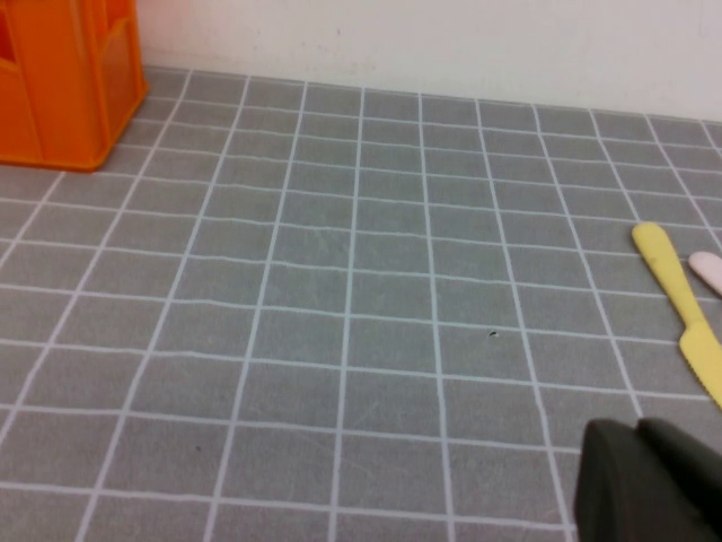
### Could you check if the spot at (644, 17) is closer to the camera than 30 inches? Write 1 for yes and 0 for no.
1

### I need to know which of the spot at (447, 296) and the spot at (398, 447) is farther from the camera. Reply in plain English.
It's the spot at (447, 296).

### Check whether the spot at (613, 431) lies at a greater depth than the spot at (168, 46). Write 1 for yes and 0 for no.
0

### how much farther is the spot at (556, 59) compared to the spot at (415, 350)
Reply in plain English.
I'd say 7.0 inches.

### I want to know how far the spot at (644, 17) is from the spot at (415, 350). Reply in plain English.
Approximately 13.0 inches.

